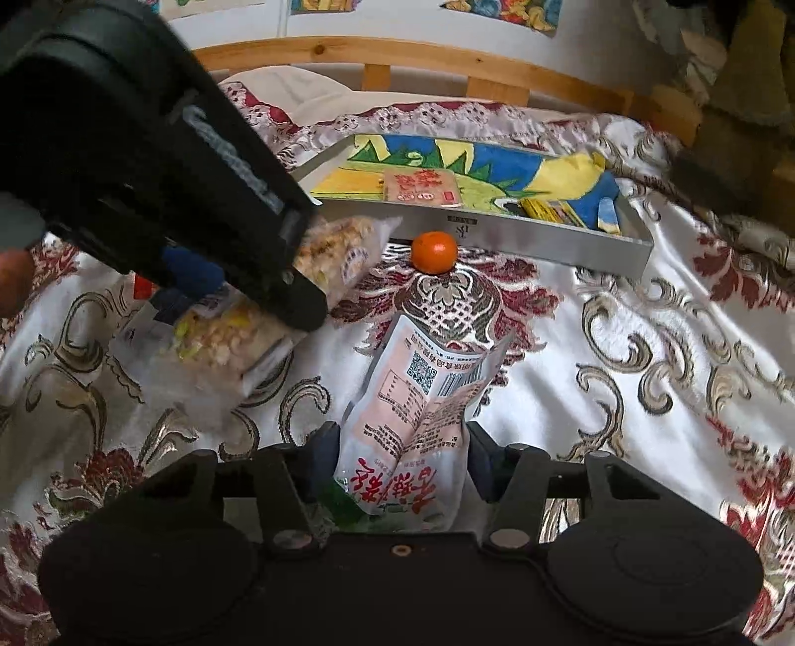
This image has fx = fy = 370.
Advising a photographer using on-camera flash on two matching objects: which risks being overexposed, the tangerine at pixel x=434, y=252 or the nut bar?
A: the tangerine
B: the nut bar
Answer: B
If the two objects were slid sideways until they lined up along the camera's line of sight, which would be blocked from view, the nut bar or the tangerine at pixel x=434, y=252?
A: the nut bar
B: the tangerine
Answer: B
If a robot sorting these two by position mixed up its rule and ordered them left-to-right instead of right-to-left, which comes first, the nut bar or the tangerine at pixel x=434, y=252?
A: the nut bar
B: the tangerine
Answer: A
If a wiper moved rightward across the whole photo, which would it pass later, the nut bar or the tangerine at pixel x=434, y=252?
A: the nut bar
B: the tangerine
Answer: B
